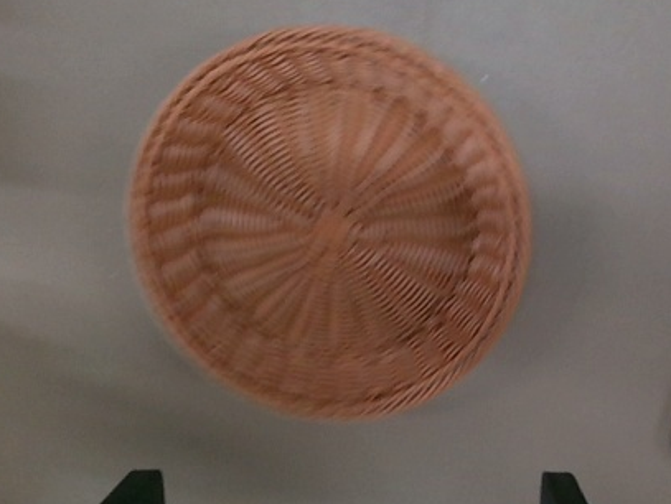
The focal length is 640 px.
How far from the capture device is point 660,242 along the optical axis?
1.587ft

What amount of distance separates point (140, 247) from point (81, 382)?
178 mm

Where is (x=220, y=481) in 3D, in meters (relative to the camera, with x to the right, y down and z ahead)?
(-0.107, 0.215, 0.602)

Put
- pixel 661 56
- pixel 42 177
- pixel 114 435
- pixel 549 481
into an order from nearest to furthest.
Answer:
1. pixel 549 481
2. pixel 661 56
3. pixel 42 177
4. pixel 114 435

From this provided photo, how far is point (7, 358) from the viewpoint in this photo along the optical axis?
0.60 metres

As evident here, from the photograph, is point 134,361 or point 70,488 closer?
point 134,361

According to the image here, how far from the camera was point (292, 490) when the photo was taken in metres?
0.59

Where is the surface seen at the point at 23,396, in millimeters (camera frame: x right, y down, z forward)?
(-281, 131, 606)

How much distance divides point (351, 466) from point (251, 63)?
357mm

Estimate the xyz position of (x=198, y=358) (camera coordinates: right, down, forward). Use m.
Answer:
(-0.105, 0.083, 0.507)

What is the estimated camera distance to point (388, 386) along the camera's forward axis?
504mm

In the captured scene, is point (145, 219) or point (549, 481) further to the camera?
point (145, 219)

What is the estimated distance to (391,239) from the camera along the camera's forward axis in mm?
501

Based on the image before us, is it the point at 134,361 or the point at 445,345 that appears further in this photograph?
the point at 134,361

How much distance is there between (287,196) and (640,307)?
11.77 inches

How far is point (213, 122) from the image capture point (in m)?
0.48

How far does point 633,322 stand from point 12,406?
0.56 meters

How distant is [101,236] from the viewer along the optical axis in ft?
1.81

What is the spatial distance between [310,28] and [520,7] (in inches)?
6.10

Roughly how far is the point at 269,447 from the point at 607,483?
30.8 centimetres

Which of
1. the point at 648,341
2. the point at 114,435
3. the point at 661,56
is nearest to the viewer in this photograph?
the point at 661,56

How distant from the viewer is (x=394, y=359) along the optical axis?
20.22 inches

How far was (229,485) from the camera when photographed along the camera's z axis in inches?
23.68
